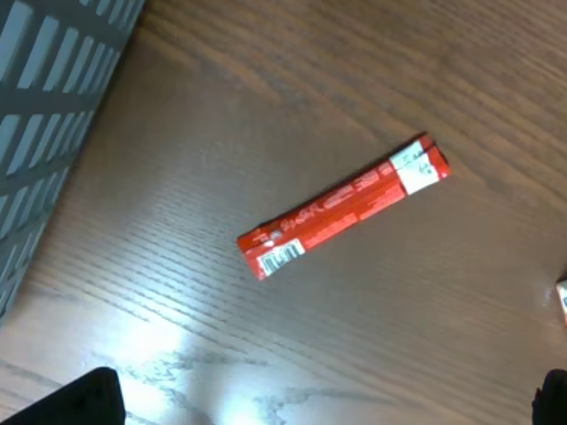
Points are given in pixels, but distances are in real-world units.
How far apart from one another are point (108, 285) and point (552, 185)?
0.336m

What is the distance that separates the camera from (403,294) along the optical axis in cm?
37.0

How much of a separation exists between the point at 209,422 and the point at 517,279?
0.863 feet

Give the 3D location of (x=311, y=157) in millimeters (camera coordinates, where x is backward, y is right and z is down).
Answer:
(-352, 21, -39)

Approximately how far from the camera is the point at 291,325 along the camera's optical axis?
1.221 feet

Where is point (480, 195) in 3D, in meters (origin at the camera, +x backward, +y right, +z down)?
(-0.359, 0.148, -0.013)

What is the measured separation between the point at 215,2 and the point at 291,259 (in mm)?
184

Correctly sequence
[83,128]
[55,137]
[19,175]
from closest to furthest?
1. [19,175]
2. [55,137]
3. [83,128]

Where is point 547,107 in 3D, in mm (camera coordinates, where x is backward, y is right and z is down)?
(-349, 195, -77)

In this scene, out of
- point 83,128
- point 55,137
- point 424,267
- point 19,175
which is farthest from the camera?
point 424,267

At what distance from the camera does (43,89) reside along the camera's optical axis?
7.78 inches

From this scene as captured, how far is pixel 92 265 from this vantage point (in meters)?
0.361

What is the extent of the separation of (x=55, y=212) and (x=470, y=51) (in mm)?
311

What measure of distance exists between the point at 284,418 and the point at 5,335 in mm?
213

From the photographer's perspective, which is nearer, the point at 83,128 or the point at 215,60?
the point at 83,128

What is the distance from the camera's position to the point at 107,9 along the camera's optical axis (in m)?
0.228

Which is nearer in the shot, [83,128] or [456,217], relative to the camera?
[83,128]

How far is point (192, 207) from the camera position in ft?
1.168

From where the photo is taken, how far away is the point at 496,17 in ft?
1.110

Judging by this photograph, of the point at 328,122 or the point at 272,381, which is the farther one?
the point at 272,381

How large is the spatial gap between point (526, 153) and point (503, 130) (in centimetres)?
2.5

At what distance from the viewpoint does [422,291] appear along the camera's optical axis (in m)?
0.370

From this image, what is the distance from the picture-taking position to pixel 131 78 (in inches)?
13.43
